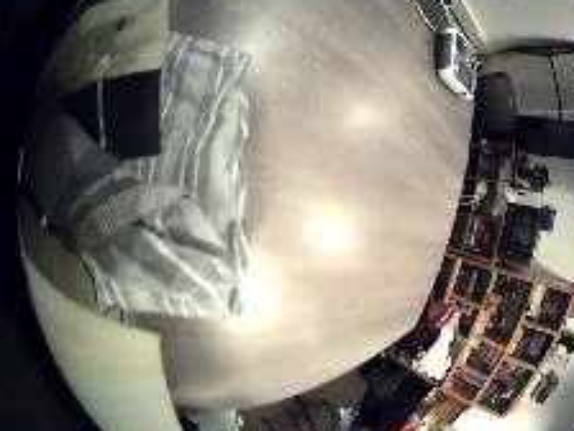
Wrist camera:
the point at (521, 298) depth from viewpoint (millimetres): 783
the point at (308, 196) depth from viewpoint (millimetres): 238
the point at (467, 129) depth from viewpoint (millimetres): 359
the point at (426, 316) depth from viewpoint (millimetres): 1058
the point at (526, 106) depth from viewpoint (millimetres): 528
the point at (329, 93) depth from viewpoint (millimetres): 214
the point at (516, 70) depth value (millimetres): 514
